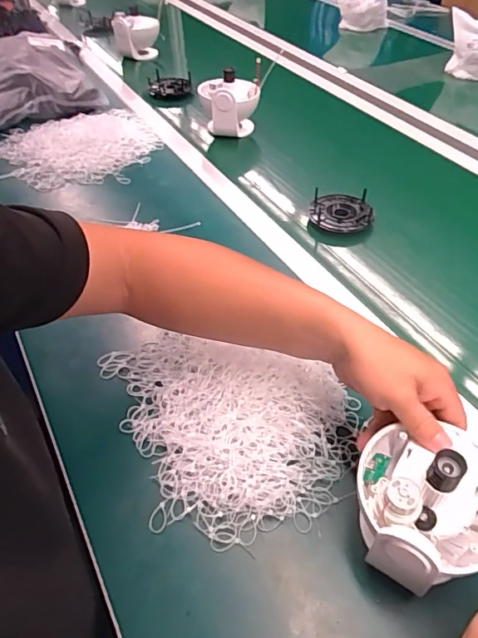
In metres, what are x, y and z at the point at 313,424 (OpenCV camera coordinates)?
(0.074, 0.104, 0.458)

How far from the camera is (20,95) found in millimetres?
933

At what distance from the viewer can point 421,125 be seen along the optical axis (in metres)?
0.975

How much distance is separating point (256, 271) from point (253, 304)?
32 mm

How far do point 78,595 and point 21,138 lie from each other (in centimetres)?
81.6

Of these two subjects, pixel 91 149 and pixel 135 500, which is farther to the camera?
pixel 91 149

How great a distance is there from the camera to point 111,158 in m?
0.844

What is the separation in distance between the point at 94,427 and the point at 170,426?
0.280 ft

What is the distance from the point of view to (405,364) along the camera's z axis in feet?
1.225

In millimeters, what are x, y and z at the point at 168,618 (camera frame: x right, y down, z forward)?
(-53, 229, 365)

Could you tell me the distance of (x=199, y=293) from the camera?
16.75 inches

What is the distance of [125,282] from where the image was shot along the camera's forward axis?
17.03 inches

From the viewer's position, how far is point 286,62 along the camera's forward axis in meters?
1.237

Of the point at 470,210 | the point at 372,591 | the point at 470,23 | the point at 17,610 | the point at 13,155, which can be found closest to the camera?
the point at 17,610

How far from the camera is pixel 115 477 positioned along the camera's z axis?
449 mm

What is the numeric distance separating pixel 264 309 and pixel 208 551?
209 mm

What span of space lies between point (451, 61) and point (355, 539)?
1.233m

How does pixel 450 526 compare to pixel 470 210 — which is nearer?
pixel 450 526

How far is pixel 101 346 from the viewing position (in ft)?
1.859

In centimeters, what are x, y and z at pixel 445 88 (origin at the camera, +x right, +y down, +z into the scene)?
(53.8, -60.0, 118.5)

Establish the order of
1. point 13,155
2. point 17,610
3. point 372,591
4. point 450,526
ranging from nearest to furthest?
1. point 17,610
2. point 450,526
3. point 372,591
4. point 13,155

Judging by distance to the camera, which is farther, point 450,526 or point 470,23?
point 470,23

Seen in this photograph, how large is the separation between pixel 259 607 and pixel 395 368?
8.51 inches
